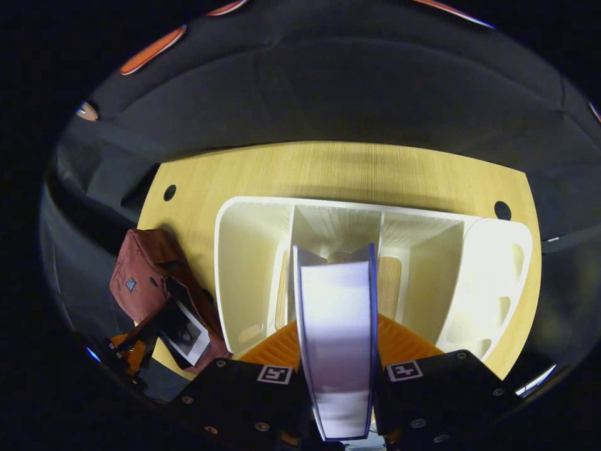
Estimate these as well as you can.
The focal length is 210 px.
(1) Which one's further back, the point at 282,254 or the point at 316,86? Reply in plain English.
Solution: Comparing the point at 316,86 and the point at 282,254, the more distant object is the point at 282,254.
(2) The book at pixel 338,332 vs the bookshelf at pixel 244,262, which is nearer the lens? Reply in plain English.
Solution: Of the book at pixel 338,332 and the bookshelf at pixel 244,262, the shallower in depth is the book.
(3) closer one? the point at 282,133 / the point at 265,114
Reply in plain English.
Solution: Of the point at 282,133 and the point at 265,114, nearest the camera position is the point at 265,114.
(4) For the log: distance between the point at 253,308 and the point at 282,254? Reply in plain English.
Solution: Going straight from the point at 253,308 to the point at 282,254 covers 11.6 cm.
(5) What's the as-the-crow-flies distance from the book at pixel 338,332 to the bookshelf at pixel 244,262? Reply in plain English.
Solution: The actual distance between the book at pixel 338,332 and the bookshelf at pixel 244,262 is close to 19.1 cm.
